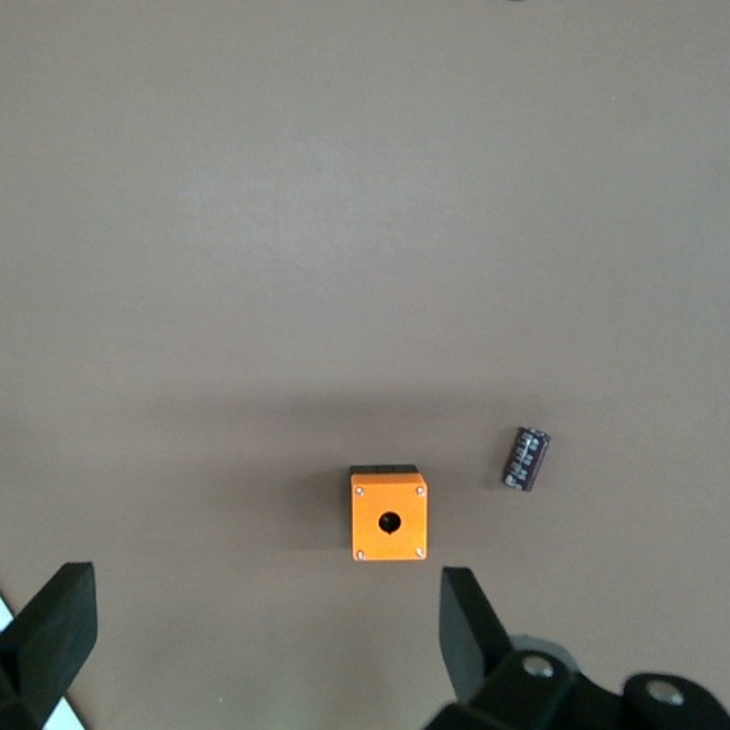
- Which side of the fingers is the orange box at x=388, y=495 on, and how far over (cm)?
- Something like 8.8 cm right.
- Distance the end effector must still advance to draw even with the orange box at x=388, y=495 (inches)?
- Still 15.7 in.
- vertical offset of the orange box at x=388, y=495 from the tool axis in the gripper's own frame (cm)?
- You'd move 11.1 cm down.
